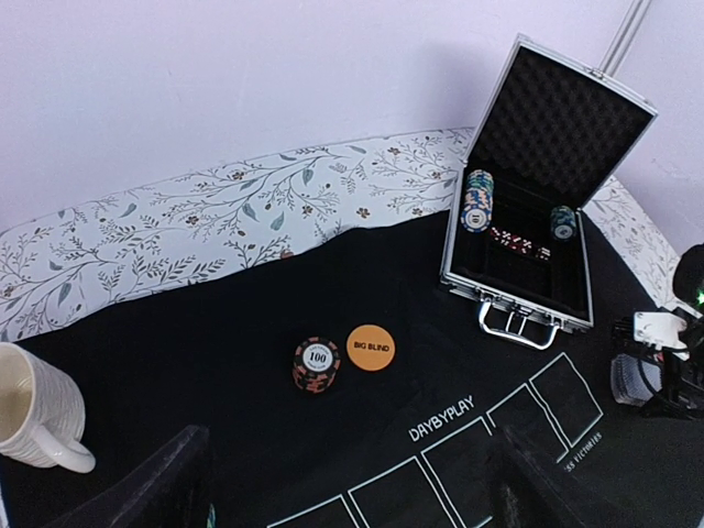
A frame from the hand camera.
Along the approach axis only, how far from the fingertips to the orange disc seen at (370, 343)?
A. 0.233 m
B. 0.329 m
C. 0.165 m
A
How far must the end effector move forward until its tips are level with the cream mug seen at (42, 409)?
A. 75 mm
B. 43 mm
A
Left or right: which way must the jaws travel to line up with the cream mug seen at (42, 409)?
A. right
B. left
B
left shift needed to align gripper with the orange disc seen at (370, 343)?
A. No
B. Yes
A
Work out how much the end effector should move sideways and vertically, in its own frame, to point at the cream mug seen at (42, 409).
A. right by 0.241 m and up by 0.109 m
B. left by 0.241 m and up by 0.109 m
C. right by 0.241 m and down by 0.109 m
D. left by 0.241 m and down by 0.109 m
D
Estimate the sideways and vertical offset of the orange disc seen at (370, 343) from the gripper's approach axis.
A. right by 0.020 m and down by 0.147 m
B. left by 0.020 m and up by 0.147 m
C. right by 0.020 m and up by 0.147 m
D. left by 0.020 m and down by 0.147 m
A
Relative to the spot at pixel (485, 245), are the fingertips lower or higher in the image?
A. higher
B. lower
B
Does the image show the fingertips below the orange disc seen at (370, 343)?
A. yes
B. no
A
